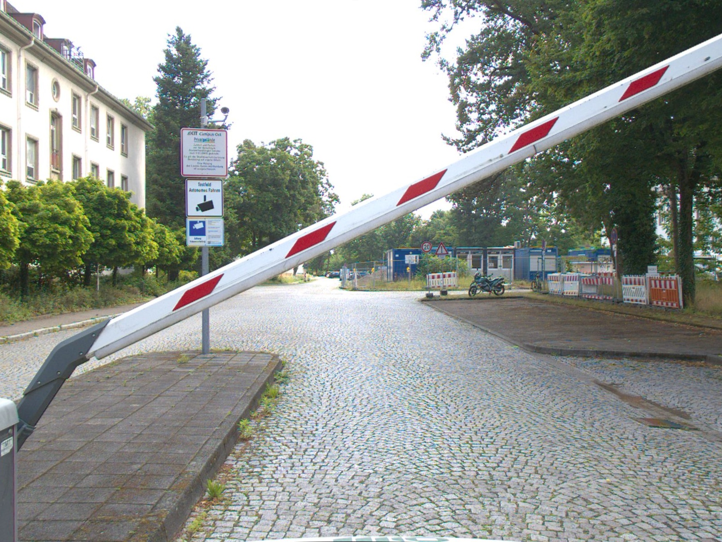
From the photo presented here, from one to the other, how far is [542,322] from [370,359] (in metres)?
10.5

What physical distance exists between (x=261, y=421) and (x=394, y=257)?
5032 centimetres

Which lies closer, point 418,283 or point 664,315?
point 664,315

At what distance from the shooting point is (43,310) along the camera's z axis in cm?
2435

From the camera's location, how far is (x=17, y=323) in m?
21.9

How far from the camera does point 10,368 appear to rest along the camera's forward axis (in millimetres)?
12046

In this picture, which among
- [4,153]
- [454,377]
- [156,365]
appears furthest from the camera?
[4,153]

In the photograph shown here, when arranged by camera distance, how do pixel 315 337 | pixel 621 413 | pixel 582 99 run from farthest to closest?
pixel 315 337 > pixel 582 99 > pixel 621 413

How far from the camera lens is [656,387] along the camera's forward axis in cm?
1087

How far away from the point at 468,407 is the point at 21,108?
3209cm

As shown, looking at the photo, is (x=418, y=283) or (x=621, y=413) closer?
(x=621, y=413)

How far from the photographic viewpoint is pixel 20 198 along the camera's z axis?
2401cm

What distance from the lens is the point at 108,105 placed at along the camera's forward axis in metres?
46.6

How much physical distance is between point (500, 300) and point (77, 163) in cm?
2523

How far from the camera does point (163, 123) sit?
5114 cm

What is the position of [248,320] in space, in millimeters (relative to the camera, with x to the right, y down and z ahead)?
(-3340, 1412, 21569)

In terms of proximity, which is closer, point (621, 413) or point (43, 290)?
point (621, 413)

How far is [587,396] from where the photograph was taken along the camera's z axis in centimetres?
1001

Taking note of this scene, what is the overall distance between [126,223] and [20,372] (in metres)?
19.4

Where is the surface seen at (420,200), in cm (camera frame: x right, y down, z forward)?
(24, -27, 297)

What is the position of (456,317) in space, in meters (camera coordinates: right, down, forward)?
(3.41, 1.58, 25.93)

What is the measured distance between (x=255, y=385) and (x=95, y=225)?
22.9 m

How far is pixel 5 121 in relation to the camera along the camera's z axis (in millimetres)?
32724
